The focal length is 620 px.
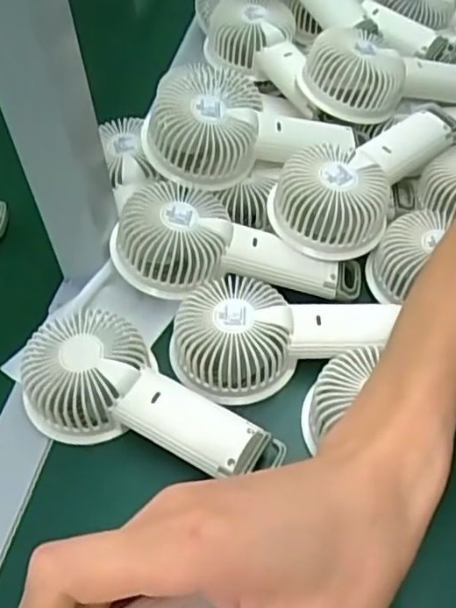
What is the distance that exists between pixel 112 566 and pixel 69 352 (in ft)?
0.759

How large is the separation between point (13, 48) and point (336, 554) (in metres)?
0.301

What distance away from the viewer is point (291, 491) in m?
0.209

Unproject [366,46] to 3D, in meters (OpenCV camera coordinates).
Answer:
(0.112, -0.210, 0.501)

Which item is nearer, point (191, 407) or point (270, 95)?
point (191, 407)

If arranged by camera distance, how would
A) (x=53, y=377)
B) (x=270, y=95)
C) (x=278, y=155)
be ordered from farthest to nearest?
(x=270, y=95) → (x=278, y=155) → (x=53, y=377)

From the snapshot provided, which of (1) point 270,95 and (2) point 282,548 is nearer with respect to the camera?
(2) point 282,548

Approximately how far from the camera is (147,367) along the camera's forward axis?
402mm

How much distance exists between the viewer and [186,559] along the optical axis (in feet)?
0.589

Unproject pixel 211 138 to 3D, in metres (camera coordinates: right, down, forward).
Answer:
(-0.012, -0.123, 0.458)

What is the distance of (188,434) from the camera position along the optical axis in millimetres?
372

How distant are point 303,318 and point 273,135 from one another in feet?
0.505

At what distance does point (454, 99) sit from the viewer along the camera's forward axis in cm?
53.8

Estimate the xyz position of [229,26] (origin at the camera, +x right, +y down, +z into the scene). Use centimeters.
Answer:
(0.1, -25.3, 56.2)

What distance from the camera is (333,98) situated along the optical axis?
1.638ft

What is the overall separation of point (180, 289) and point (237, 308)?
2.01 inches

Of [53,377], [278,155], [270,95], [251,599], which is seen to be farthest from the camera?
[270,95]

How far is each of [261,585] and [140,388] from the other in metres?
0.213

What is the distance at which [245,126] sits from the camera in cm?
46.3

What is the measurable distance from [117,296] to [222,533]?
0.994 feet

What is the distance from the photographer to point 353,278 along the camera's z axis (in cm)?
46.7

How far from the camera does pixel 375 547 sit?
20.2 centimetres

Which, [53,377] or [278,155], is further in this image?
[278,155]
